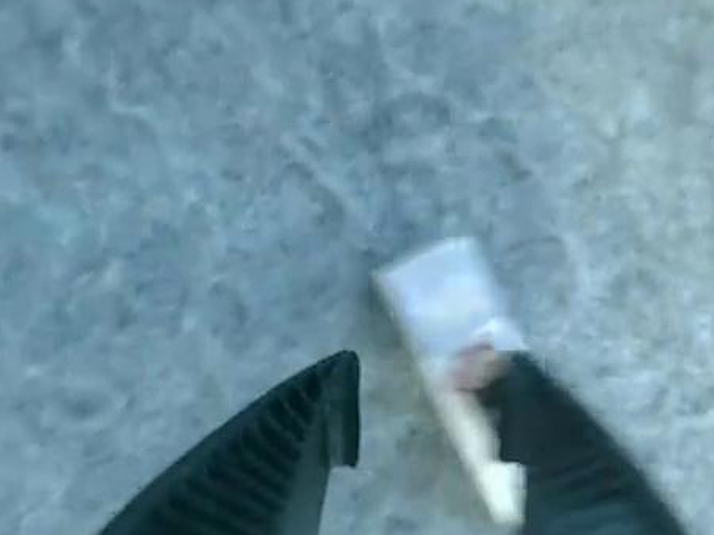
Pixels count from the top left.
The real-world distance between the small white block at (441, 300) and pixel (650, 120) is approximately 55 mm.
Comparing the small white block at (441, 300) with pixel (236, 458), the object at greater depth is the small white block at (441, 300).
Pixel (120, 419) lies at roughly 130 mm from the camera.
Seen from the camera, pixel (120, 475) lies at a depth of 131 mm.
